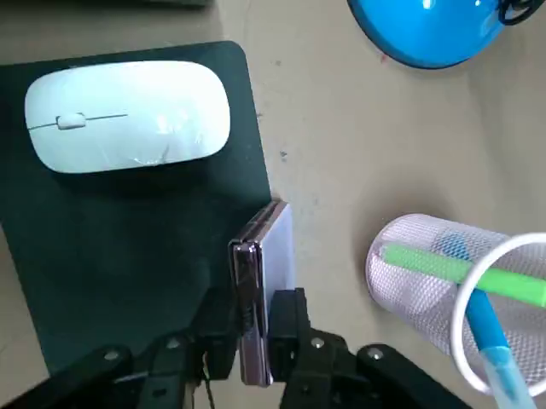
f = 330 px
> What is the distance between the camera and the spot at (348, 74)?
9.1 in
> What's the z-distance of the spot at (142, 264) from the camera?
8.4 in
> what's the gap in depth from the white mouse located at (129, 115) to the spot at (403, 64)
2.2 in
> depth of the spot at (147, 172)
8.2 in
